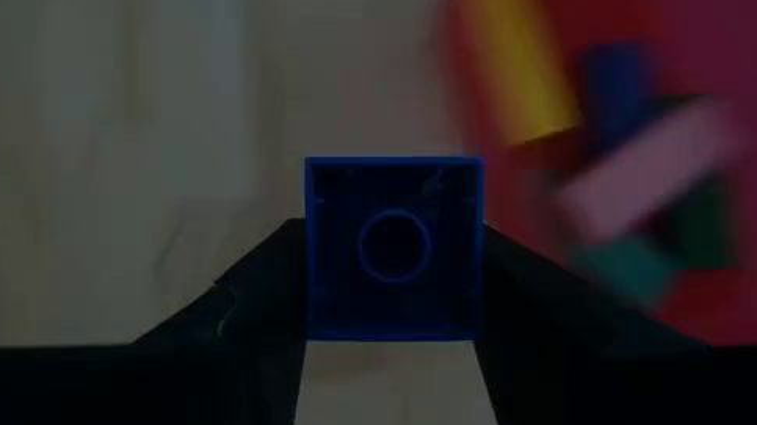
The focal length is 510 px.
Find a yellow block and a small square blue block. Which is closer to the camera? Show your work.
Yellow block: at (502, 14), depth ≈ 22.3 cm
Small square blue block: at (394, 207), depth ≈ 9.0 cm
Comparison: 9.0 < 22.3
Answer: small square blue block
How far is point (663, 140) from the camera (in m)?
0.20
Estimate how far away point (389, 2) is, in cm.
24.3
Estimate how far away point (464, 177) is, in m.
0.09
